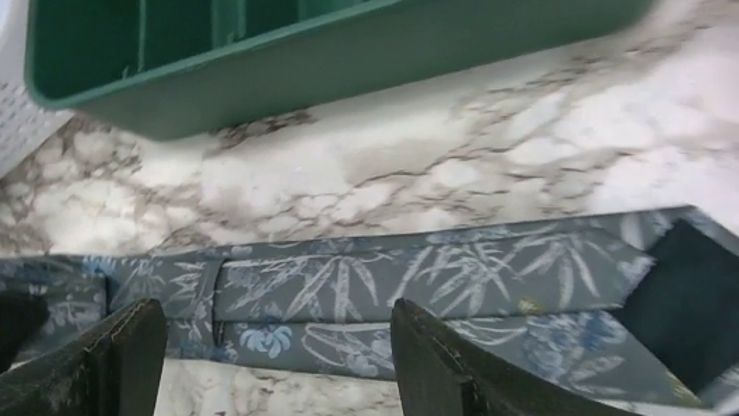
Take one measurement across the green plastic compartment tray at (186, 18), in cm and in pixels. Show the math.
Real span ≈ 29.3 cm
Edge pixels: (30, 21), (633, 21)
Span in the image = 633 - 30 = 603 px
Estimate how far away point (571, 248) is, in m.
0.224
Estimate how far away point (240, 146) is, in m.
0.321
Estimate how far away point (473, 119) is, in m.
0.264
